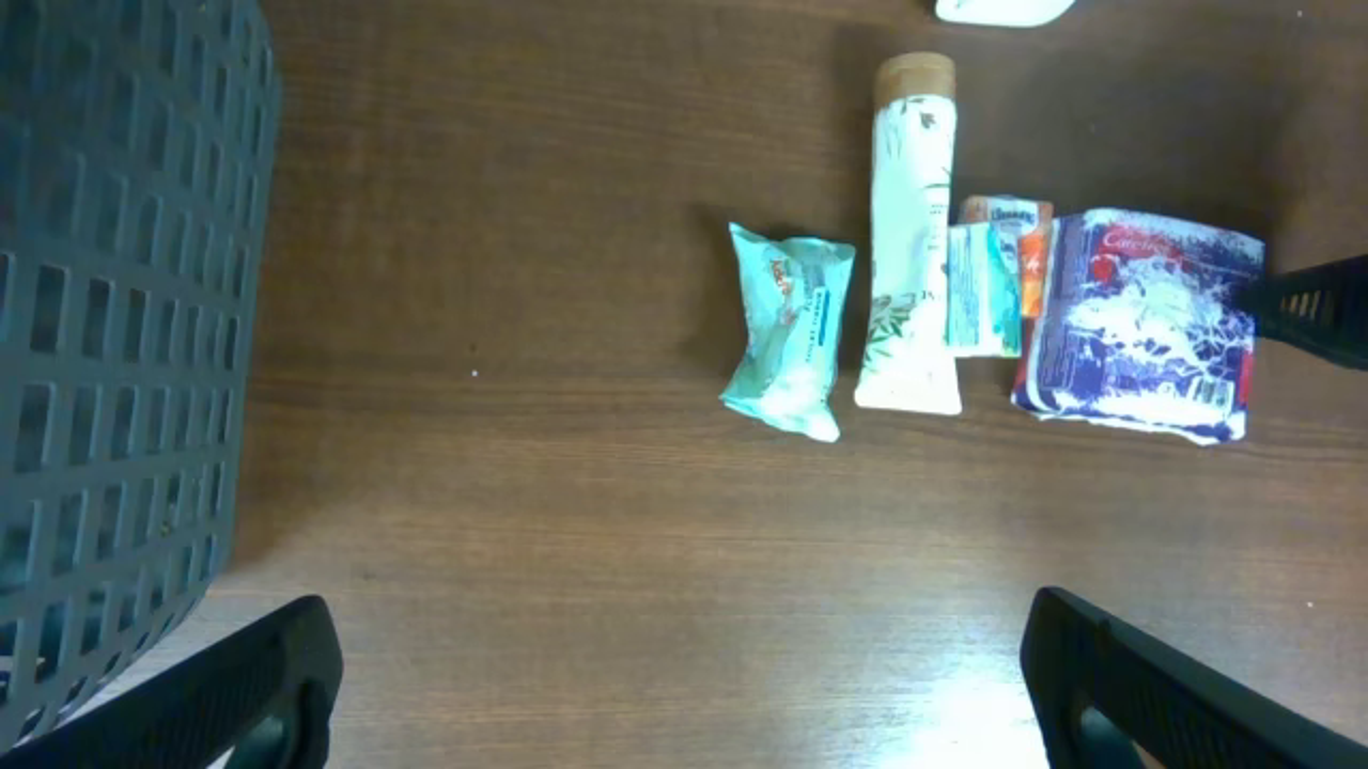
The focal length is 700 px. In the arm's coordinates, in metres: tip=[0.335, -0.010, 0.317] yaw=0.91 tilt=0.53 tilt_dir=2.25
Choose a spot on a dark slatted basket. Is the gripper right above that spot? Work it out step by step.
Dark slatted basket: pixel (107, 321)
Going straight down, the gripper lands at: (611, 471)
Error right in the image: about -0.180 m
Error up in the image: about 0.062 m
Image right, in the arm's axes = (cos(yaw), sin(yaw)) = (cos(0.91), sin(0.91)) = (0.614, 0.790)
Image up, in the arm's axes = (-sin(yaw), cos(yaw)) = (-0.790, 0.614)
Move = error right * image right + error up * image up = -0.180 * (0.614, 0.790) + 0.062 * (-0.790, 0.614) = (-0.160, -0.104) m
Goal = tip + move = (0.335, -0.010) + (-0.160, -0.104) = (0.175, -0.114) m
Length of the move = sqrt((-0.160)^2 + (-0.104)^2) = 0.191 m
Lined up (within 0.02 m)? 0.191 >= 0.02, so no
